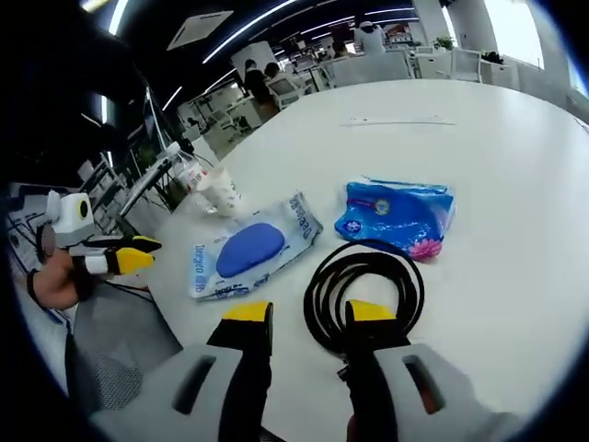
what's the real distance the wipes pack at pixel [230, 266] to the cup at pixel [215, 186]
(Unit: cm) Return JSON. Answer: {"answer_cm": 14.0}
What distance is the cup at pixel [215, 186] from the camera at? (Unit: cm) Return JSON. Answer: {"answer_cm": 30.3}
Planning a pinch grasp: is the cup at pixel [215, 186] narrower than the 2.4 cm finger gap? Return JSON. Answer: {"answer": false}
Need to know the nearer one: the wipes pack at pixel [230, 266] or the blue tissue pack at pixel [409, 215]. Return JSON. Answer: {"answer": "blue tissue pack"}
